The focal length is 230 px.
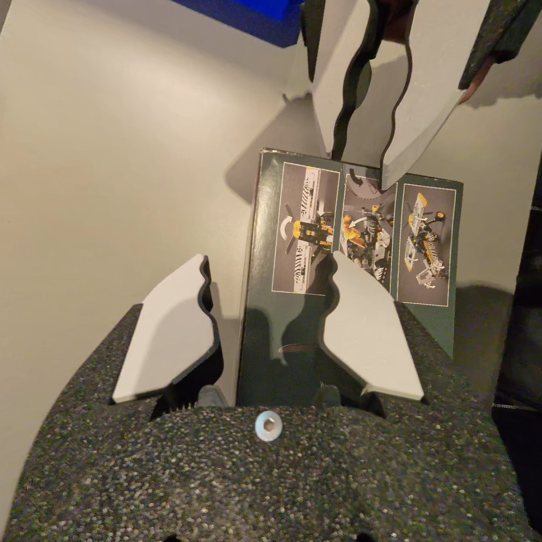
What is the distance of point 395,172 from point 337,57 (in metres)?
0.07

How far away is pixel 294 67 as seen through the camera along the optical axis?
238 mm

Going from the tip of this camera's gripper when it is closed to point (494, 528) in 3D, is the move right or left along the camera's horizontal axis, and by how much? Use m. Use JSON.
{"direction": "right", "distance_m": 0.040}

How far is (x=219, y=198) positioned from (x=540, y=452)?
391 mm

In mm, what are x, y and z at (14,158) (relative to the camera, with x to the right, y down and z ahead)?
(-222, -97, 197)

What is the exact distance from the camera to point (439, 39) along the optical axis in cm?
9.8

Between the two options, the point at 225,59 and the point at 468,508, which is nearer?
the point at 468,508

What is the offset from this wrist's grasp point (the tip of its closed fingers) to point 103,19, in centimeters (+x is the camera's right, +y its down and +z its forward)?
(-15.5, -22.4, 6.7)

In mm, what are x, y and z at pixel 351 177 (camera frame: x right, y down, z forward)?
(51, -60, 146)

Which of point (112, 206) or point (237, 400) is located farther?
point (112, 206)

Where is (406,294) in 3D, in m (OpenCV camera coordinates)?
(0.087, 0.015, 0.147)

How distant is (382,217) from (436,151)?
19.0 centimetres

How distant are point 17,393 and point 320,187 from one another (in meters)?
0.29

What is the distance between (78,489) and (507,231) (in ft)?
1.31

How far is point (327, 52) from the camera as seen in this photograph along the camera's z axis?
12.7 cm

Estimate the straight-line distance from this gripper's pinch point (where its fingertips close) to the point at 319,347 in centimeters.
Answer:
7.9

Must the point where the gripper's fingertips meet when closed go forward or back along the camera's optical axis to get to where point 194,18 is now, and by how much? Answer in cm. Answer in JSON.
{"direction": "forward", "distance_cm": 8.0}

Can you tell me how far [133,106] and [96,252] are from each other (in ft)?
0.47

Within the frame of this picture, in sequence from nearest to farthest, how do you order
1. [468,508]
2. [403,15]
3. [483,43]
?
[468,508] < [483,43] < [403,15]

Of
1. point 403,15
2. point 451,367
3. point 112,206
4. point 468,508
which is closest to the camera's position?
point 468,508

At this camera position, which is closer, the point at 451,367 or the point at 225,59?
the point at 451,367

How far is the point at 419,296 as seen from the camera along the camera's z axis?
14.8 centimetres

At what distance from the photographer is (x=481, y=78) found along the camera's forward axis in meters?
0.12

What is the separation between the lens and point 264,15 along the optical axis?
234 millimetres

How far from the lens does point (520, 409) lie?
0.786 ft

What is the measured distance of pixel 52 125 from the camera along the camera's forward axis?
0.664ft

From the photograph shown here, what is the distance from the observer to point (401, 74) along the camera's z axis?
0.26 meters
